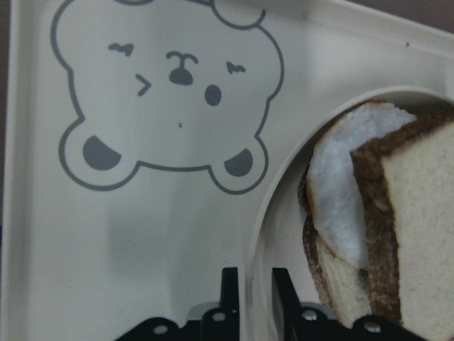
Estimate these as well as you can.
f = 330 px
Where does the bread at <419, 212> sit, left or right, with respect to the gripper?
right

